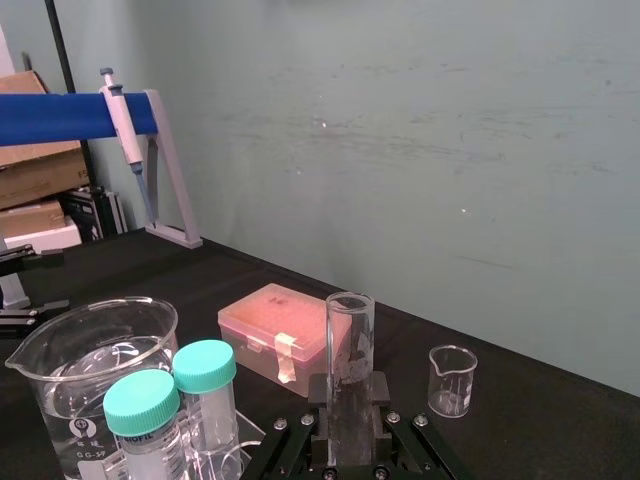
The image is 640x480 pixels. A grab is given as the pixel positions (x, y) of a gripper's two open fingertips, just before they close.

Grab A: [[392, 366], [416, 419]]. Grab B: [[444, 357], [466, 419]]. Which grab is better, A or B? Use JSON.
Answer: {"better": "B", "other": "misses"}

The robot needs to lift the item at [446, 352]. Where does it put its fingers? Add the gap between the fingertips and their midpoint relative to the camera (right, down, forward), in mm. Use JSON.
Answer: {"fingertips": [[414, 377], [485, 392]], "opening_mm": 61, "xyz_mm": [111, 123, 347]}

